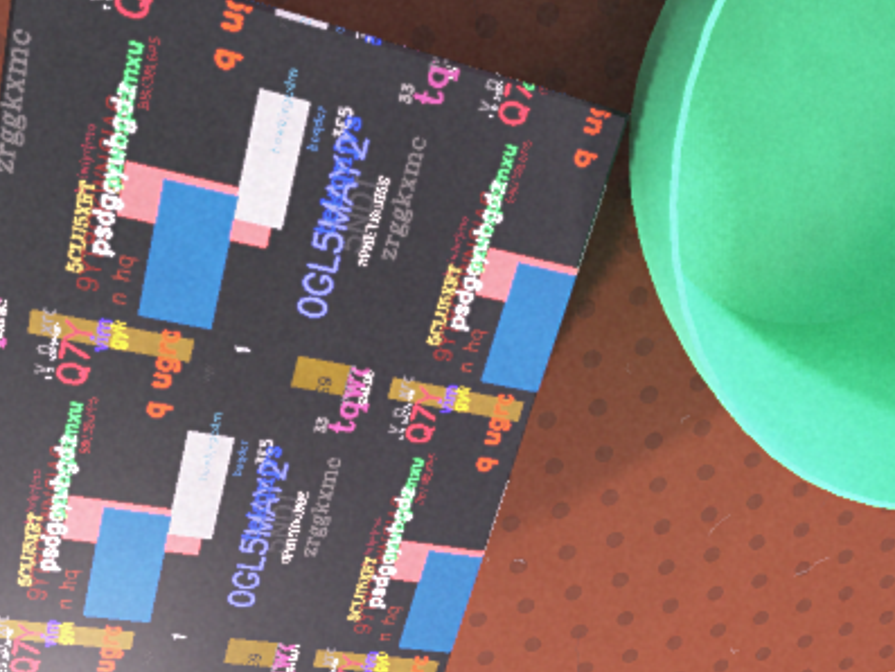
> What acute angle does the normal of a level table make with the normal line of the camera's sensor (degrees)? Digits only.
23
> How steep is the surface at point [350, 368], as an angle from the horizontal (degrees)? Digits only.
0
